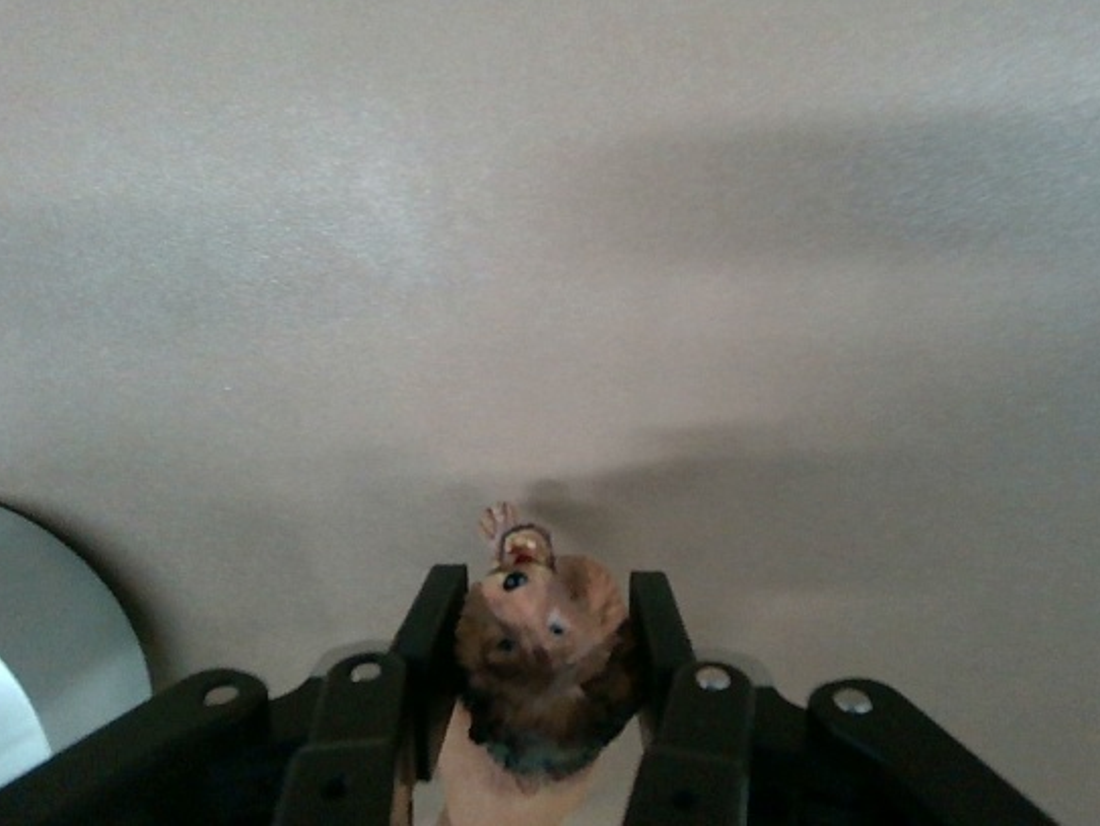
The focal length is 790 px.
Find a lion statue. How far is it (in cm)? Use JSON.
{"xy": [532, 636], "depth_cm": 12.5}
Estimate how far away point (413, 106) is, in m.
0.187
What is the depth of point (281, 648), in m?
0.215
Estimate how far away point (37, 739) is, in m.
0.187
